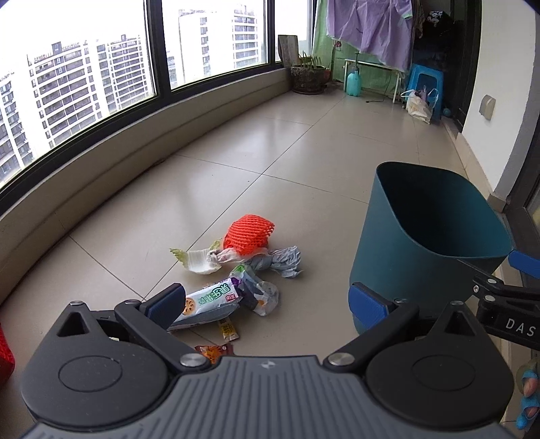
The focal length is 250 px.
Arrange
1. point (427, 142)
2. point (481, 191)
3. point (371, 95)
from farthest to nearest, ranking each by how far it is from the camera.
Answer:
point (371, 95) → point (427, 142) → point (481, 191)

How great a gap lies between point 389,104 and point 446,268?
198.7cm

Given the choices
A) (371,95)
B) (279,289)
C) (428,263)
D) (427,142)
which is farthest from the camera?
(371,95)

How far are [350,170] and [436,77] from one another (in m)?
1.446

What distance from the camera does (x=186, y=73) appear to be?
3.368ft

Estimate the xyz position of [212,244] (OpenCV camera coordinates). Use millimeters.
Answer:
(-137, 51, 609)

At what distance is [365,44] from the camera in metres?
1.481

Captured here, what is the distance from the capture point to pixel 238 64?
4.455 ft

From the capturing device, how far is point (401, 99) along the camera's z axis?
1730 millimetres

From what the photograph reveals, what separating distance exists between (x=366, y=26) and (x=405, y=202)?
1.836 meters

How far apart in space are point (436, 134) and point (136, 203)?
1.723 meters

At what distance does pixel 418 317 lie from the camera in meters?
0.084

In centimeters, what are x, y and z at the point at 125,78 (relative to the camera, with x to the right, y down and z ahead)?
(-56.8, -57.8, 75.9)

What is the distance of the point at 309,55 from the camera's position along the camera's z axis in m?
2.021

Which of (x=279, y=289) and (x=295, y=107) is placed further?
(x=295, y=107)

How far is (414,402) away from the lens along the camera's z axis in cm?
3.9

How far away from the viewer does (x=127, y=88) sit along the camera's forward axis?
0.789 m

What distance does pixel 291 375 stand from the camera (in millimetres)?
54

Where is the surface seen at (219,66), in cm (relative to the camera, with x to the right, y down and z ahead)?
(-27.6, -90.2, 121.6)

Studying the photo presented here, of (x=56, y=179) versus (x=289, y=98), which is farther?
(x=289, y=98)

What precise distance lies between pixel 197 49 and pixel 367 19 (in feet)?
4.443

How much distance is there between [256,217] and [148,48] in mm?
878

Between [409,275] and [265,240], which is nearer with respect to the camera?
[409,275]
